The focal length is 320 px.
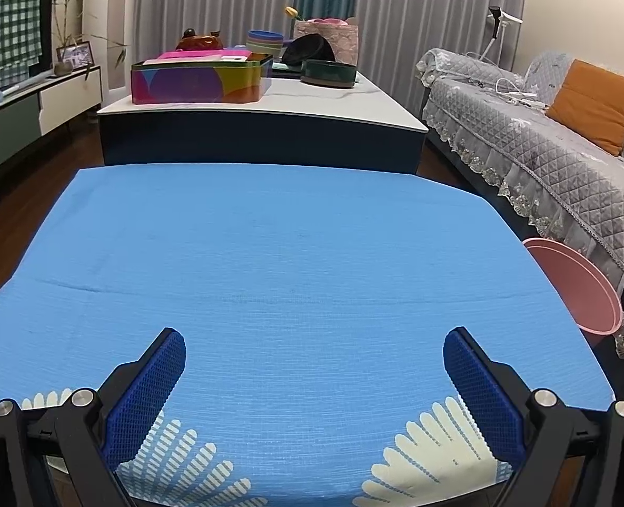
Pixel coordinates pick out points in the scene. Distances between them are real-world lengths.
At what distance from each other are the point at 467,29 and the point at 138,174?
247.2cm

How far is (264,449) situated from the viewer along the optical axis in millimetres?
193

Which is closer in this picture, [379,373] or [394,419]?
[394,419]

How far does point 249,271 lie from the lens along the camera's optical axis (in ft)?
1.09

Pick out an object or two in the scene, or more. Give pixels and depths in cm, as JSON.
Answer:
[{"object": "colourful box", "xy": [200, 80], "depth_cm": 46.6}, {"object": "low table", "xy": [305, 254], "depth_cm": 36.4}, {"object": "dark green bowl", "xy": [329, 72], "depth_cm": 70.8}, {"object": "white-topped table", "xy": [316, 103], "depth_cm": 53.7}]

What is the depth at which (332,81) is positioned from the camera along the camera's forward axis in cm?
71.7

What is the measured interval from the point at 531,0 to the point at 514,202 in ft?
6.74

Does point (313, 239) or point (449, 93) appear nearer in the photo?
point (313, 239)

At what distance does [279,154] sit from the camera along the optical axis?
518 millimetres

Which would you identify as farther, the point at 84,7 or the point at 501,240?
the point at 84,7

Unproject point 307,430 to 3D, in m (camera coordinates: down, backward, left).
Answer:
(0.127, -0.208, 0.003)

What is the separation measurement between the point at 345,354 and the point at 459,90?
4.935 feet

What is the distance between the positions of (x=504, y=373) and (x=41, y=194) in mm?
1496

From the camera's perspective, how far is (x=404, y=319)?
300mm

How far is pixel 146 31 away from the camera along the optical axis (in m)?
1.71

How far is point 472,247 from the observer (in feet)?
1.34

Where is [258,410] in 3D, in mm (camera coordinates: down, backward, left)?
(116, -217, 40)

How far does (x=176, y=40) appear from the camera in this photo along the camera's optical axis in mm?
1796
